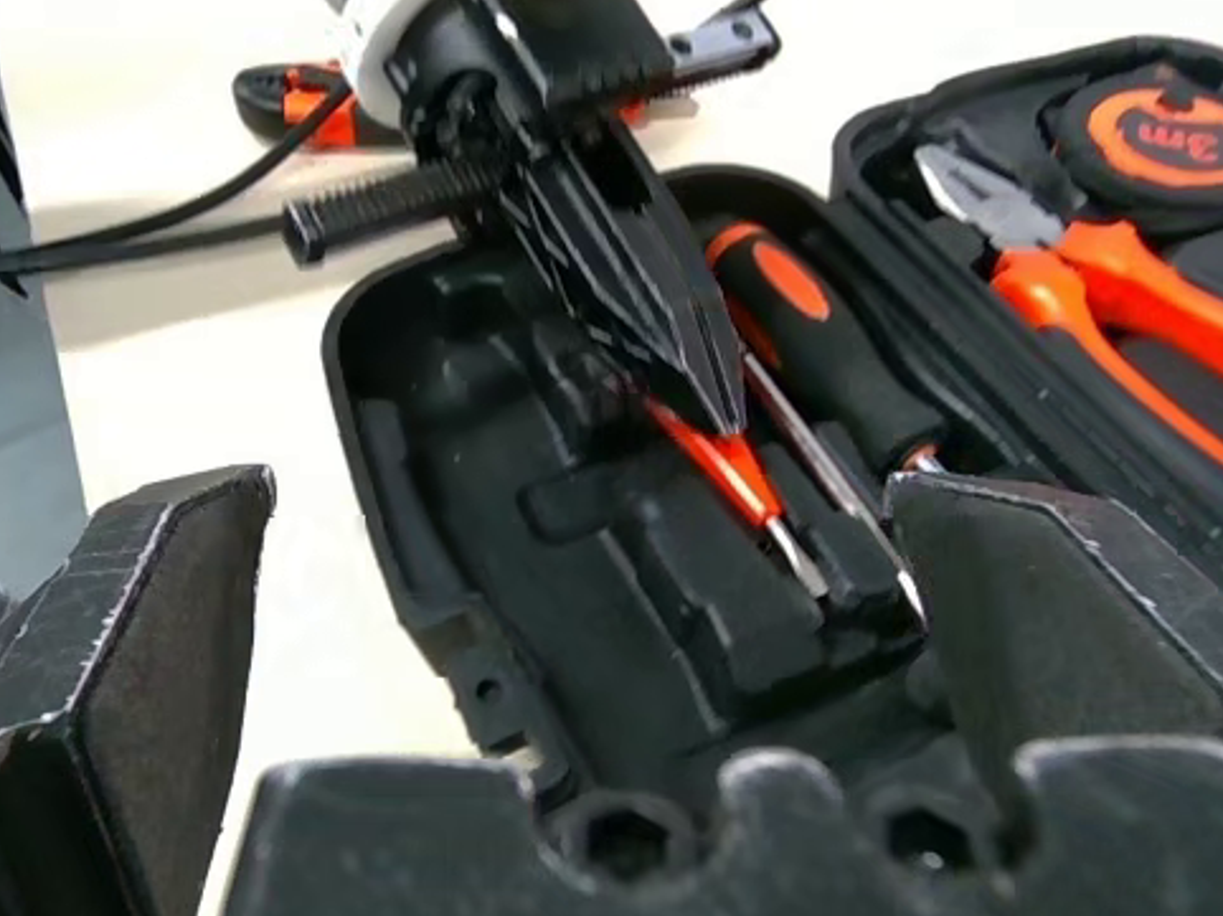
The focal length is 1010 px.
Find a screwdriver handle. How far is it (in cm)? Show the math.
Position in the image: (800, 328)
Edge pixels: (778, 377), (854, 313)
Size in pixels = √((854 − 778)² + (377 − 313)²) = 99 px
Real size ≈ 2.4 cm
Depth = focal length × real size ÷ size in pixels = 1010 × 2.4 ÷ 99 = 24.5 cm
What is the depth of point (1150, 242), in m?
0.257
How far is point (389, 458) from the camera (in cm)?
22.6
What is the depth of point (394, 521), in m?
0.214
